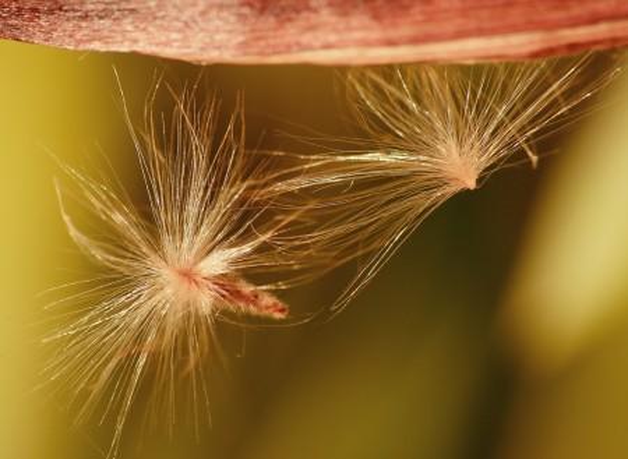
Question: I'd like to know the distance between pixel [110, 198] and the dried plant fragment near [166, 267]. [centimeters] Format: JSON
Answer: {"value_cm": 0.8}

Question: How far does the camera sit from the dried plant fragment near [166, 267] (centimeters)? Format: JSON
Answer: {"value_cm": 6.7}

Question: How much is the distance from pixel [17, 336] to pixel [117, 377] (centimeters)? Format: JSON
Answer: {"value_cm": 0.7}

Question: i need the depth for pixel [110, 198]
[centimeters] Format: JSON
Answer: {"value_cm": 7.3}

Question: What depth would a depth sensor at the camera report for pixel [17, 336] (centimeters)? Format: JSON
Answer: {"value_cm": 7.5}

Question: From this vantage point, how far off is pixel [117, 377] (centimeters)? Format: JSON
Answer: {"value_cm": 7.5}

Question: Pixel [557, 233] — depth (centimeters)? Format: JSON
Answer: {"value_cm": 8.1}

